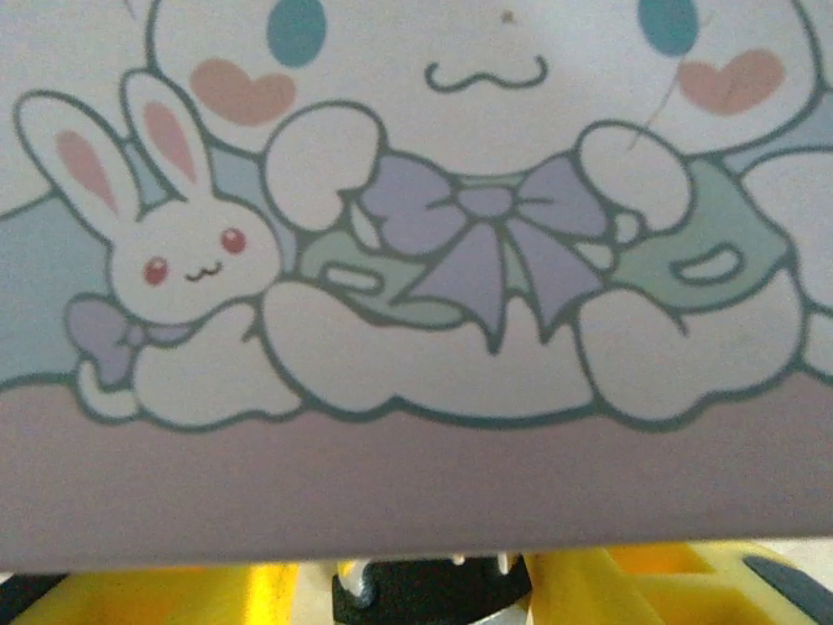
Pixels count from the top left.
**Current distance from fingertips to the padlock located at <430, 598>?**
Roughly 1.6 centimetres

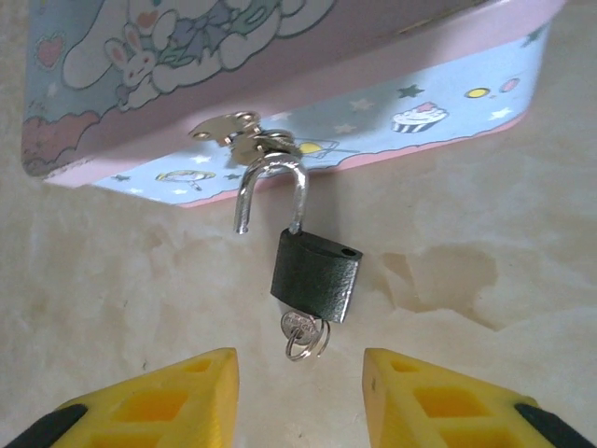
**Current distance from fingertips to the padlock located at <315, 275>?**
Roughly 4.6 centimetres

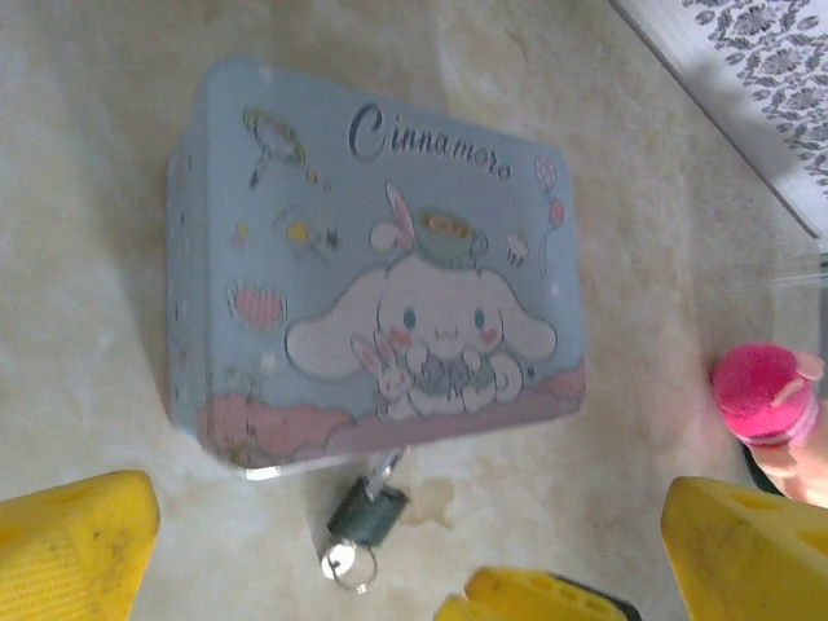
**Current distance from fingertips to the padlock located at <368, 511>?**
Roughly 14.9 centimetres

